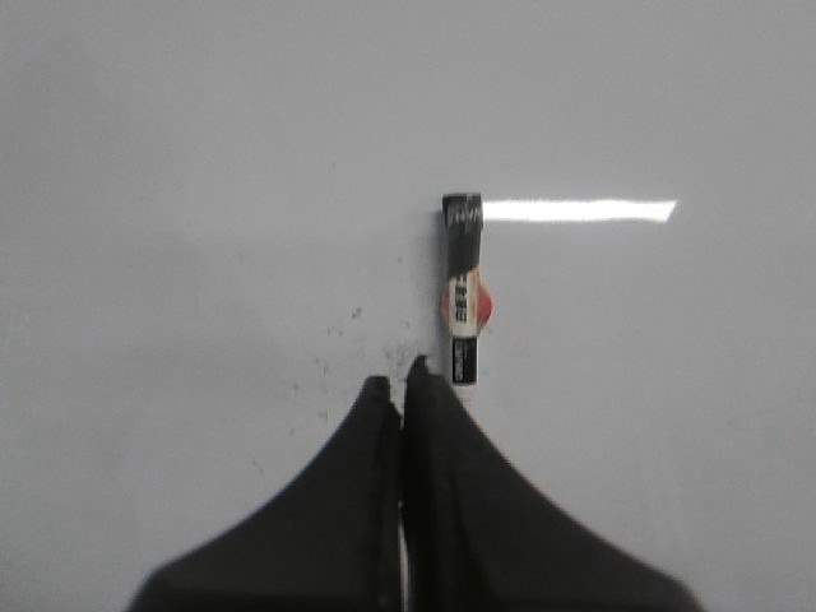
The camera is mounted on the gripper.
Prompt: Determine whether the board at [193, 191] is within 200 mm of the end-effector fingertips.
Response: nope

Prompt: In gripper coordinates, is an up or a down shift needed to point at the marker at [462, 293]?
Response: down

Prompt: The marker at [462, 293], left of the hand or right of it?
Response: right

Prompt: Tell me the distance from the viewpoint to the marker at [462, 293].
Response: 342 mm

